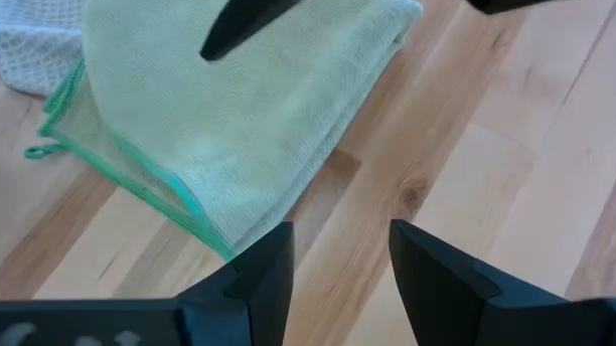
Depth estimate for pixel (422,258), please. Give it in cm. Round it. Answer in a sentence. The camera is 8 cm from pixel (422,258).
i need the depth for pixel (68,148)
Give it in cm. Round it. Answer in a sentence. I'd say 23 cm.
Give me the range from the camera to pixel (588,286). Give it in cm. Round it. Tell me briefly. About 17 cm.
